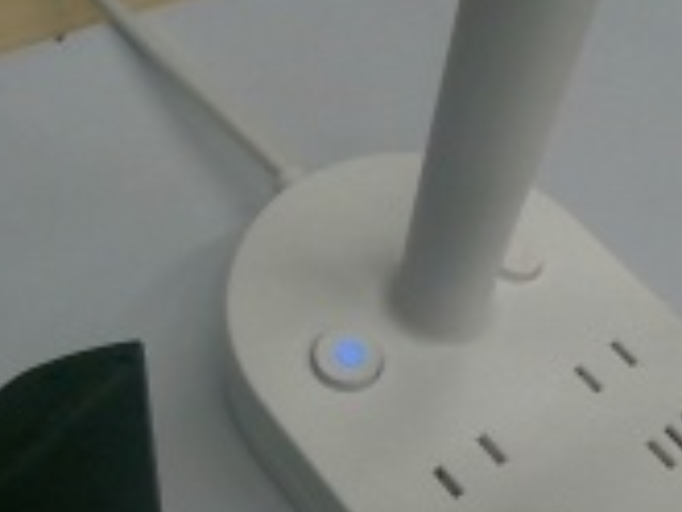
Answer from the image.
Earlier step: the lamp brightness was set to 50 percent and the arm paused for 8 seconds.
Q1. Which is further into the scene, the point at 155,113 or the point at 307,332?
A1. Between the point at 307,332 and the point at 155,113, the one that lies farther from the camera is the point at 155,113.

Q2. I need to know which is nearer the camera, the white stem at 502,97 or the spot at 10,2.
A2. Of the white stem at 502,97 and the spot at 10,2, nearest the camera position is the white stem.

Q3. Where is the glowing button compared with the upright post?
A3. The glowing button is next to the bottom of the post, on the same base.

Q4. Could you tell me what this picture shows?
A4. It shows a white device with a rounded base that has power outlet slots, a blue-lit button, a thick upright post and a cable, with a dark object at the lower left.

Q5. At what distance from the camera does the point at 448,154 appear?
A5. Along the camera's viewing axis, the point at 448,154 is 0.166 metres out.

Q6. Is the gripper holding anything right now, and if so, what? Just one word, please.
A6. Nothing

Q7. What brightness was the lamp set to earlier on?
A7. 50 percent

